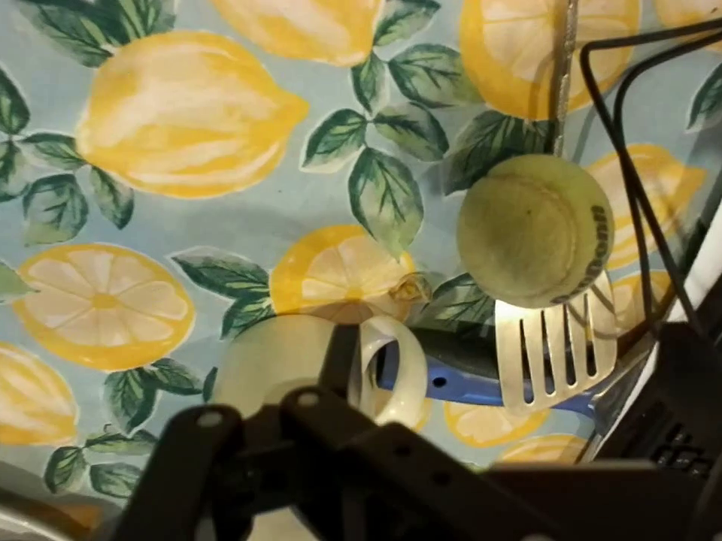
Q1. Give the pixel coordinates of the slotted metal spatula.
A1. column 556, row 357

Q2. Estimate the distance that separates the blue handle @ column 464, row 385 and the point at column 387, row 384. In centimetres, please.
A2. Roughly 4.0 centimeters

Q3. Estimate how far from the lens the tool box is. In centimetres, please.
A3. I can't see the tool box here.

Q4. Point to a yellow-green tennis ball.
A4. column 535, row 231

